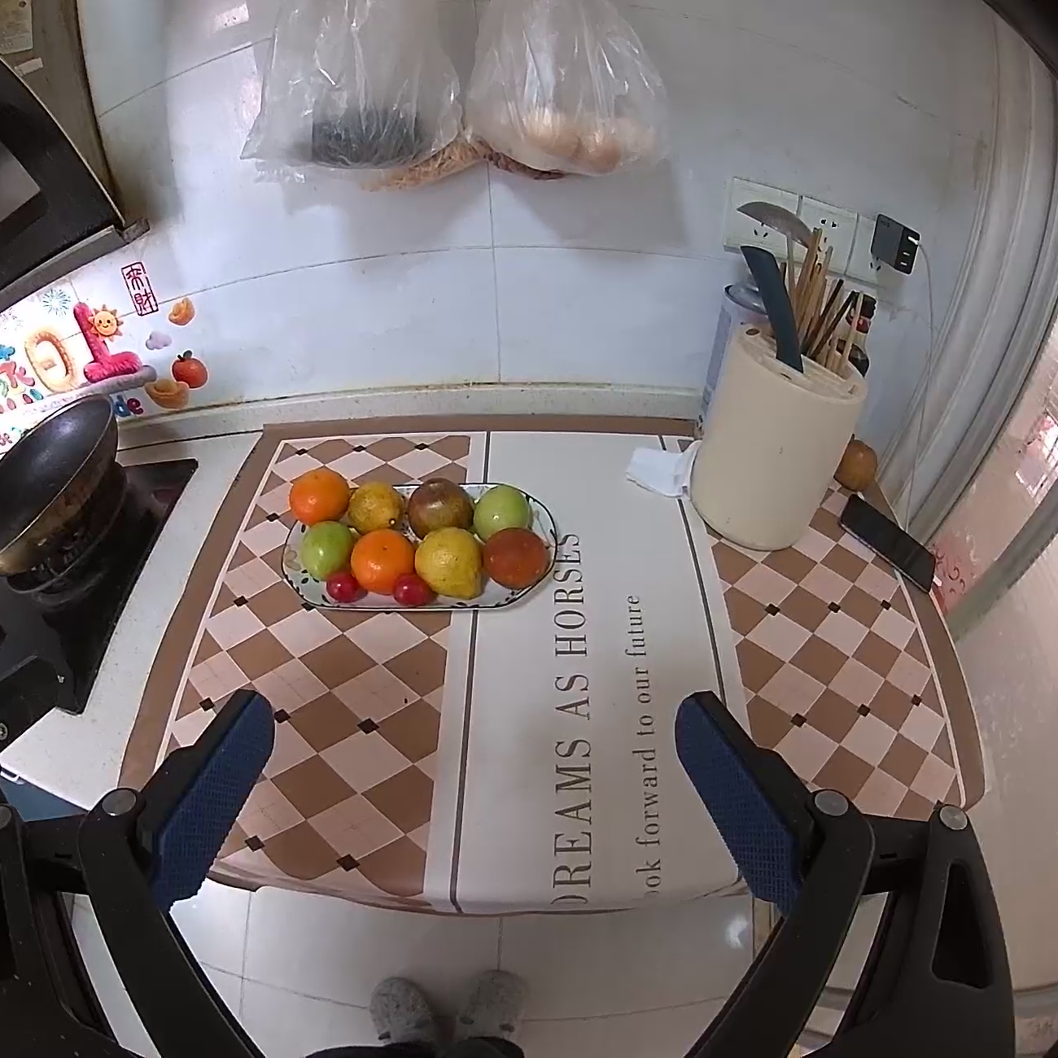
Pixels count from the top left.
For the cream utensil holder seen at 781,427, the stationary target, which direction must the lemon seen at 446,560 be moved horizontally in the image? Right
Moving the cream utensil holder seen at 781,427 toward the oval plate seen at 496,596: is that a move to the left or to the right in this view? Left
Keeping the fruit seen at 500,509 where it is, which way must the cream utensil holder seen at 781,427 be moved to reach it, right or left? Left
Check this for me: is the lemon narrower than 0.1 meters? Yes
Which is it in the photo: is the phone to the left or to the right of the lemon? Right
